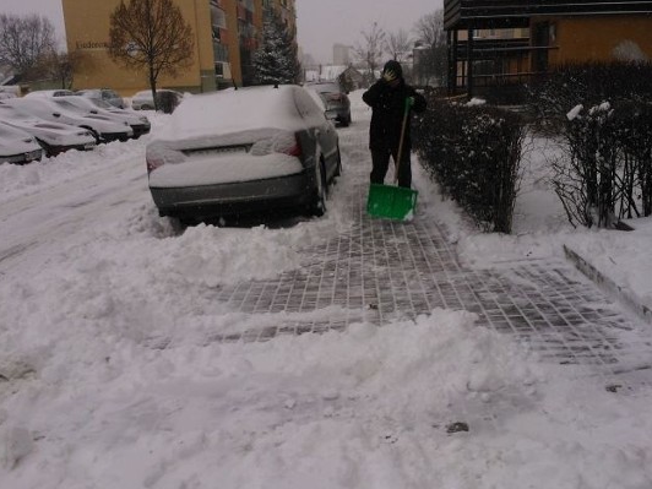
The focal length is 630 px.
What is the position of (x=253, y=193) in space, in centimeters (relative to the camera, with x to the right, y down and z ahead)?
(-79, -56, 685)

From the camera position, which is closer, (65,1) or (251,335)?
(251,335)

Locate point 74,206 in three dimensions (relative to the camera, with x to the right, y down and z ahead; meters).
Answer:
(-3.91, -0.59, 9.87)

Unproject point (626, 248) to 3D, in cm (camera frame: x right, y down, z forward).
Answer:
(240, 3, 496)

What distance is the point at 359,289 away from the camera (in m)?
5.02

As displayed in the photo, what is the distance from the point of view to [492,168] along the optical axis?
5929mm

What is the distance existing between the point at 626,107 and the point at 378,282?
2.69m

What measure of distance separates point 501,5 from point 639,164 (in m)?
12.4

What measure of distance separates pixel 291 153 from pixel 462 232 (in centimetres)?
202

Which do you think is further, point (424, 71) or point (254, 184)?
point (424, 71)

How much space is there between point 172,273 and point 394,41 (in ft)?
224

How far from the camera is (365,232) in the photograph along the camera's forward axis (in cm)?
696

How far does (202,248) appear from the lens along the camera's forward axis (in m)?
5.91

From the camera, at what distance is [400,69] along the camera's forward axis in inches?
306

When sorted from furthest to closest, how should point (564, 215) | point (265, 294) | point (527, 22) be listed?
point (527, 22)
point (564, 215)
point (265, 294)

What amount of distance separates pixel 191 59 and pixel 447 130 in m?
44.3

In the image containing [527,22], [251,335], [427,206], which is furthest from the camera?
[527,22]

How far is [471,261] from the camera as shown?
5.61m

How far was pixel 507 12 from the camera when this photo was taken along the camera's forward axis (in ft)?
54.1

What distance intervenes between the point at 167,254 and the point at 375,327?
8.43ft

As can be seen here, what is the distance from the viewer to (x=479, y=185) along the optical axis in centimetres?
604

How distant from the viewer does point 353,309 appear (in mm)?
4572

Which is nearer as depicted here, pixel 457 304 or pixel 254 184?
pixel 457 304
